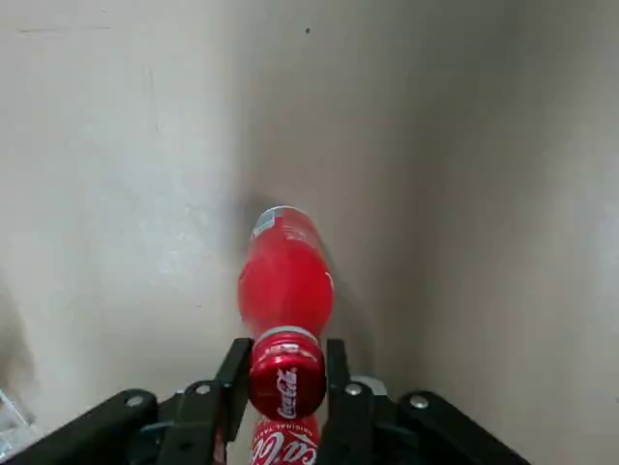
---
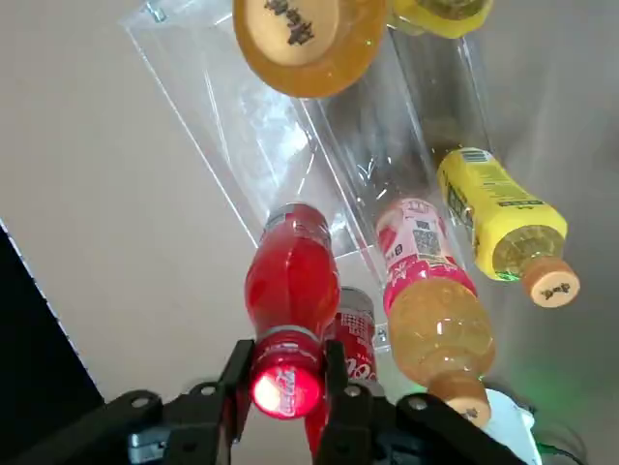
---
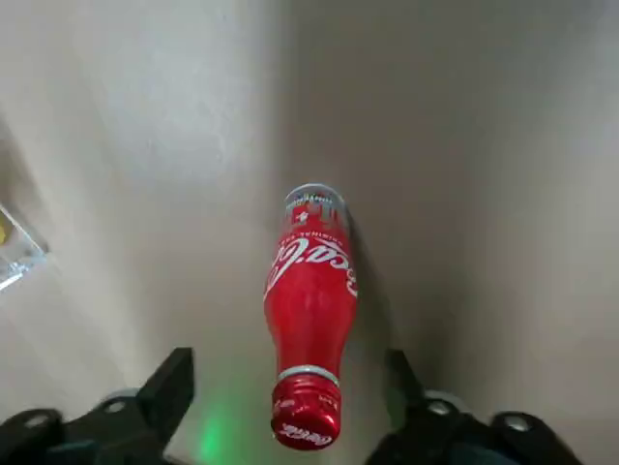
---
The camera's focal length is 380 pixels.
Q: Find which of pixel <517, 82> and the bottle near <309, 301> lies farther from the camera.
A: Pixel <517, 82>, I'd say.
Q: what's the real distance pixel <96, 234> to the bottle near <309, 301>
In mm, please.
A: Looks like 230 mm.
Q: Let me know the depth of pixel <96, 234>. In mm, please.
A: Roughly 320 mm from the viewpoint.
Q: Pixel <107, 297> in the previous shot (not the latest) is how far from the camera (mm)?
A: Pixel <107, 297> in the previous shot (not the latest) sits about 580 mm away.
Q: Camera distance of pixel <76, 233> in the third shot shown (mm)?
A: Pixel <76, 233> in the third shot shown sits about 321 mm away.
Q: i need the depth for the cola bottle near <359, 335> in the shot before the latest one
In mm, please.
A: Its depth is about 288 mm.
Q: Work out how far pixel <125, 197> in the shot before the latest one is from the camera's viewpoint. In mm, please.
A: About 490 mm from the camera.
